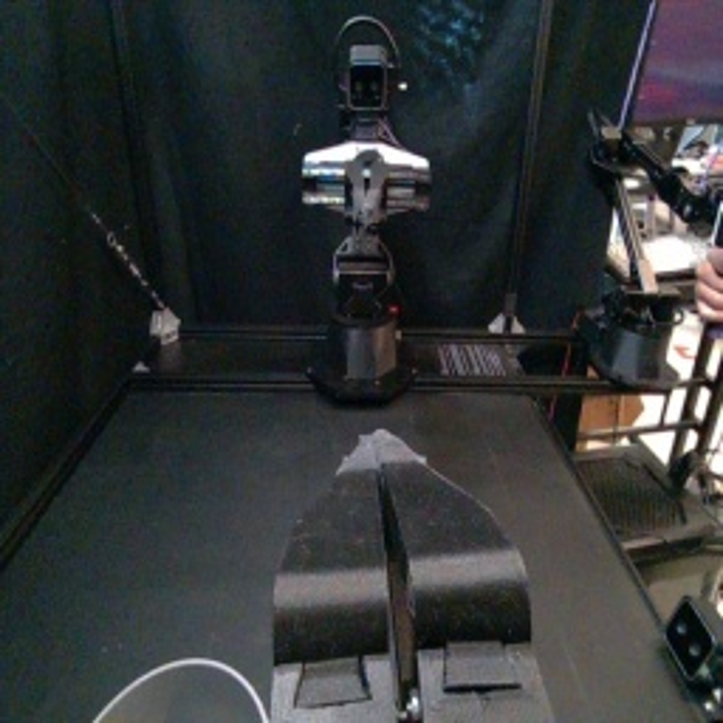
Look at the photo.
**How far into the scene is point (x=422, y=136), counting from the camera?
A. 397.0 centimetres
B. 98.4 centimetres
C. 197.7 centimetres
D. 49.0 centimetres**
B.

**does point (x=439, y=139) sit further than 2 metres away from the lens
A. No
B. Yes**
A.

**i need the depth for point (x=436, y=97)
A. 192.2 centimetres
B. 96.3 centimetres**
B.

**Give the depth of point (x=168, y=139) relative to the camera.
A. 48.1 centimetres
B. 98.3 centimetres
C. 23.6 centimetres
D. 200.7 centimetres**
B.

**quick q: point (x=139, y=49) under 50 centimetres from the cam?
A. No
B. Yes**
A.

